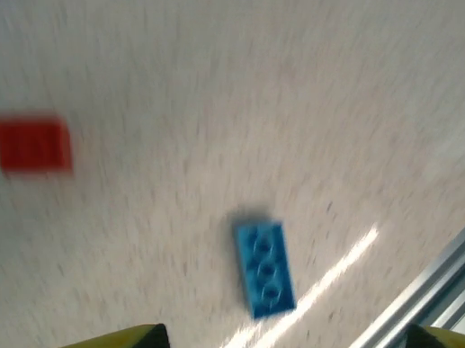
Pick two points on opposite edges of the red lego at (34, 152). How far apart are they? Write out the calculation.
True size ≈ 3.3 cm
Edges: (34, 115), (34, 173)
Size in the image = 173 - 115 = 58 px
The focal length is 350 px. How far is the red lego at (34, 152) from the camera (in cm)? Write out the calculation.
Depth = focal length * true size / size in the image = 350 * 3.3 / 58 = 19.9 cm
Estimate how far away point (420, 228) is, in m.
0.296
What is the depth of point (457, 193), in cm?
30.5
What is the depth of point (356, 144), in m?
0.277
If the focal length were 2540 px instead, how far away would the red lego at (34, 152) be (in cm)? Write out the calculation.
Depth = focal length * true size / size in the image = 2540 * 3.3 / 58 = 144.5 cm
